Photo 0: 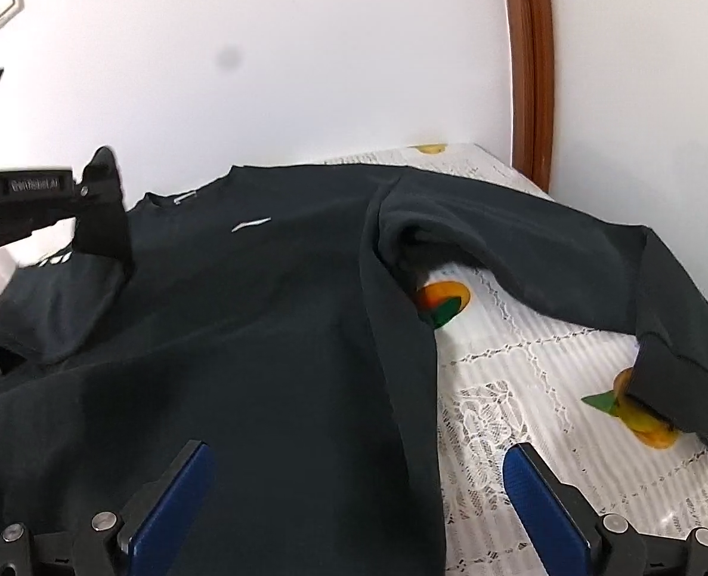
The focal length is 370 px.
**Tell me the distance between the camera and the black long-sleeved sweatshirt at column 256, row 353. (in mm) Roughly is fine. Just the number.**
228

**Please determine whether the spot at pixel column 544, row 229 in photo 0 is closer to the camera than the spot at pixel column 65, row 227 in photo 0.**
Yep.

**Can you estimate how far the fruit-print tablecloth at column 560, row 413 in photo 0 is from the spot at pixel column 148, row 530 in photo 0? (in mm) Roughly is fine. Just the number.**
200

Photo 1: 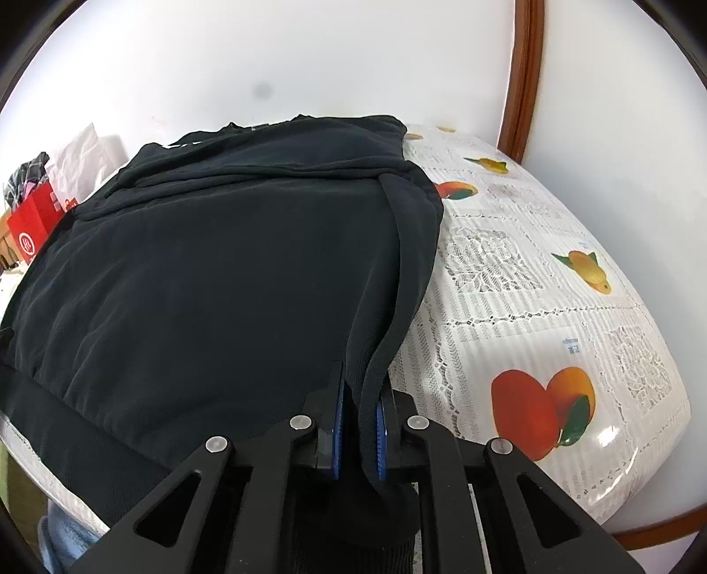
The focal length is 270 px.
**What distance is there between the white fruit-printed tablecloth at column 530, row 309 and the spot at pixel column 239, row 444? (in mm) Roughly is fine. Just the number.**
180

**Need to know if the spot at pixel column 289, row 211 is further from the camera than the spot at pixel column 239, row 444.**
Yep.

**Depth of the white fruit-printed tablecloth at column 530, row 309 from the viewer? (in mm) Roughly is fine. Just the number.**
157

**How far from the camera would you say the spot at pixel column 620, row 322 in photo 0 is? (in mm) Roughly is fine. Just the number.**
213

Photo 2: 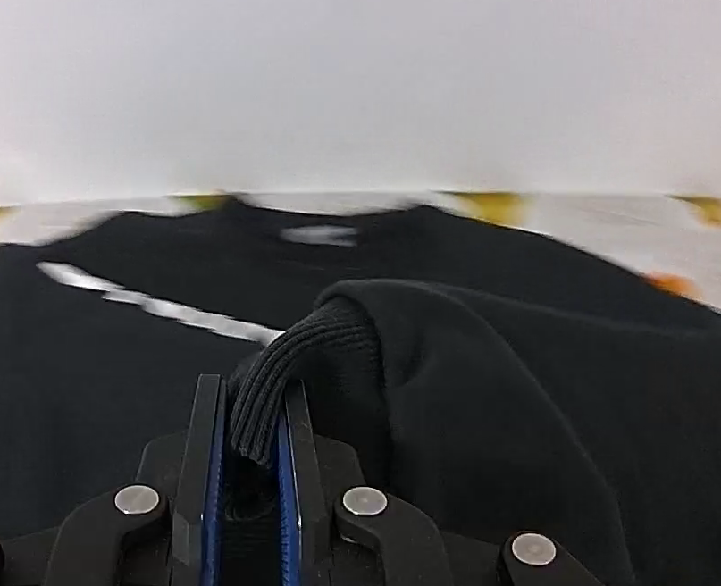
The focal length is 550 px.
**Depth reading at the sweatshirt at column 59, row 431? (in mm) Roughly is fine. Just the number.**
297

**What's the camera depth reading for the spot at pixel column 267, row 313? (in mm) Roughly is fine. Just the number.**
371

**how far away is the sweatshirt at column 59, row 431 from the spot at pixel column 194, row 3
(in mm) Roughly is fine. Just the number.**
316

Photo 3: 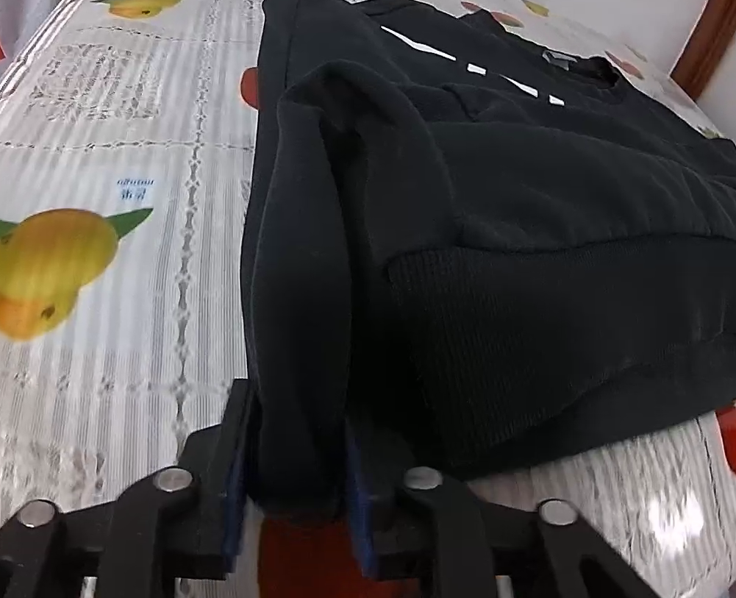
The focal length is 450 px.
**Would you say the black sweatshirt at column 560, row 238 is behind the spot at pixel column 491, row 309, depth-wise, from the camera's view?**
Yep.

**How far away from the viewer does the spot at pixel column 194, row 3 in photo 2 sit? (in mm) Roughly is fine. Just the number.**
350

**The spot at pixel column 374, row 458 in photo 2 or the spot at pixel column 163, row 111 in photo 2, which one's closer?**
spot at pixel column 374, row 458 in photo 2

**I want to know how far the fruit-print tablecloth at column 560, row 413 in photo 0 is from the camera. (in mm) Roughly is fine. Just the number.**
173

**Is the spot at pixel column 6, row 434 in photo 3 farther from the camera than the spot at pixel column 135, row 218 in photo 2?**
Nope.

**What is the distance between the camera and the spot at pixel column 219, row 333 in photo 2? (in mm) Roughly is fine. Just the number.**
353

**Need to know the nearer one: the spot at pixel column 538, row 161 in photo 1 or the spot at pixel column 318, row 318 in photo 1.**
spot at pixel column 318, row 318 in photo 1

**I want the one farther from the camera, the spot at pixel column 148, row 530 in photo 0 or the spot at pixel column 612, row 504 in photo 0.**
spot at pixel column 612, row 504 in photo 0

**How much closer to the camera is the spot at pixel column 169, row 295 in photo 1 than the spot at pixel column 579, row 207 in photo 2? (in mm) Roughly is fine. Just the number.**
319

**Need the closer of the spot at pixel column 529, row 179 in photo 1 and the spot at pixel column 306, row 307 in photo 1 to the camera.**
spot at pixel column 306, row 307 in photo 1

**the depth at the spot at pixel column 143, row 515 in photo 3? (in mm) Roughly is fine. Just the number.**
63

